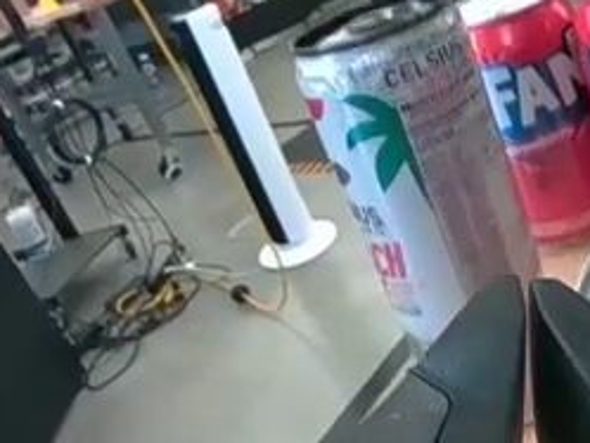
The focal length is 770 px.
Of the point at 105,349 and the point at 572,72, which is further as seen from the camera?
the point at 105,349

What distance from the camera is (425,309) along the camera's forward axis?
0.26 meters

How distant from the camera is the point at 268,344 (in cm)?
241.3

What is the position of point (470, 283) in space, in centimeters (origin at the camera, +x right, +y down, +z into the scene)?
(5.8, 2.1, 25.1)

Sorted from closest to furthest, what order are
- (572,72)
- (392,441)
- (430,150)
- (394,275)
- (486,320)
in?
1. (392,441)
2. (486,320)
3. (430,150)
4. (394,275)
5. (572,72)

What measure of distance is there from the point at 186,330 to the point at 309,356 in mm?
606

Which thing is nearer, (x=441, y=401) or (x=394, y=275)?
(x=441, y=401)

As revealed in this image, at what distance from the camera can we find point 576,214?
347 millimetres

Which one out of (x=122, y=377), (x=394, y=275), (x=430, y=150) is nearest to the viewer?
(x=430, y=150)

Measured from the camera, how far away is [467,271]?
249mm

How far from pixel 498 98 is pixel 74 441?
2307mm

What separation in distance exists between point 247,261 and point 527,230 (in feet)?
8.91

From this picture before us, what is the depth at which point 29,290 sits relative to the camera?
257.7cm

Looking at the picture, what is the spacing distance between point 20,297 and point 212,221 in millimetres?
1068

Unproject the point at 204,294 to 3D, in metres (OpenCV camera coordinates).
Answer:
(-0.304, 0.259, 2.892)

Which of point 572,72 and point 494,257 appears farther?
point 572,72

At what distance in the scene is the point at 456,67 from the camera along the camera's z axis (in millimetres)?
228

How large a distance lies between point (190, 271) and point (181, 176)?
1.20m

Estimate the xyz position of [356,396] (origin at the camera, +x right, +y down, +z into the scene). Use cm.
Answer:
(16.4, 44.8, 200.4)

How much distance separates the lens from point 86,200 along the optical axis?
13.285 feet

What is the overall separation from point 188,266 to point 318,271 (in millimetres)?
618

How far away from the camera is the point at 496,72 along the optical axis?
0.32m

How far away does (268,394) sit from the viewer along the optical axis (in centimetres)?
219.2
